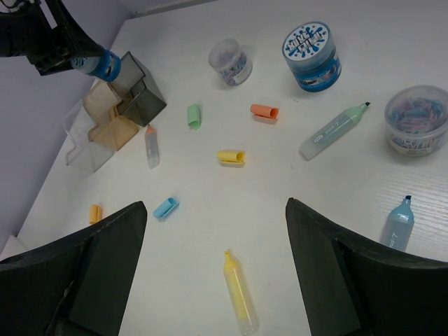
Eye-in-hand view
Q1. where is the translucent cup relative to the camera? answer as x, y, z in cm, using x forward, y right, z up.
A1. (44.4, 1.0, 17.4)

